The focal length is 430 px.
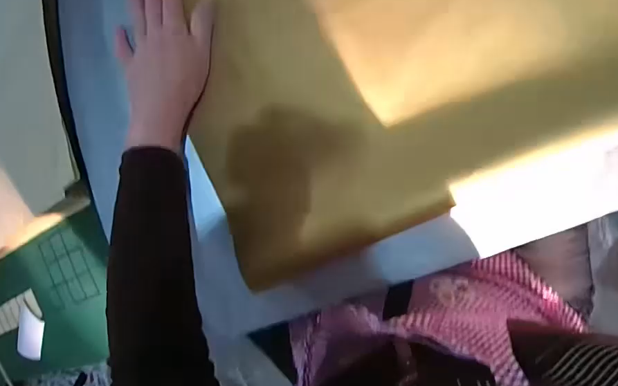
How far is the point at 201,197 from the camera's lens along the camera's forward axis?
406 millimetres

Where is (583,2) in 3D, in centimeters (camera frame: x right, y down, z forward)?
(22.0, -17.6, 28.6)

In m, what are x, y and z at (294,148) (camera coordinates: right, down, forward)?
(-0.013, -0.037, 0.365)

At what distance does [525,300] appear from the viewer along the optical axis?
39.6cm

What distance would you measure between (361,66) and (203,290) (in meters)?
0.260

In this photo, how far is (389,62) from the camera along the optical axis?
1.111 ft

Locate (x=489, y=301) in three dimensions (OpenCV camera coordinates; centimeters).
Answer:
(17.9, 11.0, 39.2)

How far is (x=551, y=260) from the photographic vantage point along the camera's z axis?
0.406 m

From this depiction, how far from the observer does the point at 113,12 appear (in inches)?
16.27

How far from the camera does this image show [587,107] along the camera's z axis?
0.293 meters

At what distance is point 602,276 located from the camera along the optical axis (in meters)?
0.827

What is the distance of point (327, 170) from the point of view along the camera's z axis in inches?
14.12

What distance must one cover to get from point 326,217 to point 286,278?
7.4cm

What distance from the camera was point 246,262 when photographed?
39.6 cm
